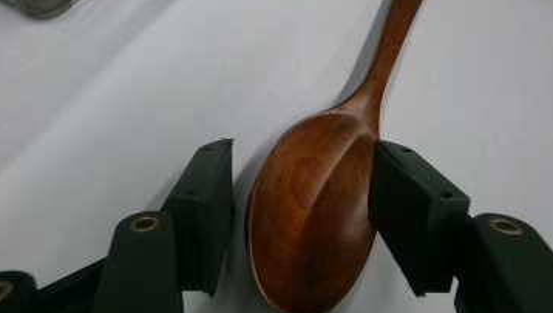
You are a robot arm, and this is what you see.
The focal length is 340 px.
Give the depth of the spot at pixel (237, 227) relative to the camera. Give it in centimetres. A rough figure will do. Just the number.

10

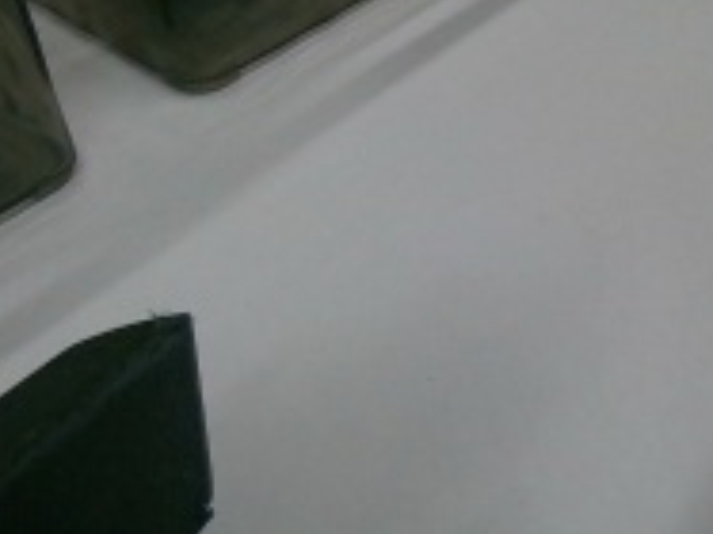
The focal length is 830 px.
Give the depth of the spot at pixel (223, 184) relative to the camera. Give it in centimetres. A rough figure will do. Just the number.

20

